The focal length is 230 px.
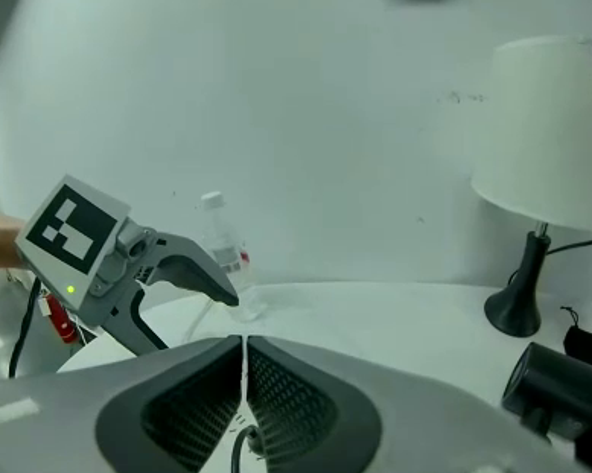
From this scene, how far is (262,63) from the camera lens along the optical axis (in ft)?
1.05

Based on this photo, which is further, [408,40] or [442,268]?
[442,268]

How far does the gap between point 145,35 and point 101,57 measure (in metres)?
0.18

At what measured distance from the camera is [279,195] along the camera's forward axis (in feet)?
1.37

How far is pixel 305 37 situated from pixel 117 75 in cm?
44.5

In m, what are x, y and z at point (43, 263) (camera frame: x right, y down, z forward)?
(-0.159, 0.020, 0.093)

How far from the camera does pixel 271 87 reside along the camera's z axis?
1.098ft

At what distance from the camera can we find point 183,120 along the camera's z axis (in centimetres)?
39.0

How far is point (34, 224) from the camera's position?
3.56 inches

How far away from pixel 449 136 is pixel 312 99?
0.22 meters

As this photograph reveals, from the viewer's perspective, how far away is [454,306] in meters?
0.35

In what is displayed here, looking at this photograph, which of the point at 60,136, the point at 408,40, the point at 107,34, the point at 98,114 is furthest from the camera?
the point at 60,136

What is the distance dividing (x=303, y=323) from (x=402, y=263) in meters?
0.21

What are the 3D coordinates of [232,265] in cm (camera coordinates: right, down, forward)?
(-9.4, 4.4, 33.2)

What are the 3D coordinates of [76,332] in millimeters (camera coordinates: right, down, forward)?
(-1686, 808, 1243)

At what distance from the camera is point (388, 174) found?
0.36 meters

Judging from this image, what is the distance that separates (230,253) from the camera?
1.065 feet

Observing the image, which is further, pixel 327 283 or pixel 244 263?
pixel 327 283

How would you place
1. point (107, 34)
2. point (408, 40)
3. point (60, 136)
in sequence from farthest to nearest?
point (60, 136), point (107, 34), point (408, 40)

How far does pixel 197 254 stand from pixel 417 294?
0.37 metres

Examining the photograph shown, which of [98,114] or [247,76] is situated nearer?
[247,76]

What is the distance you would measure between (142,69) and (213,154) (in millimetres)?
267

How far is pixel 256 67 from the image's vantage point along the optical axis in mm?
324
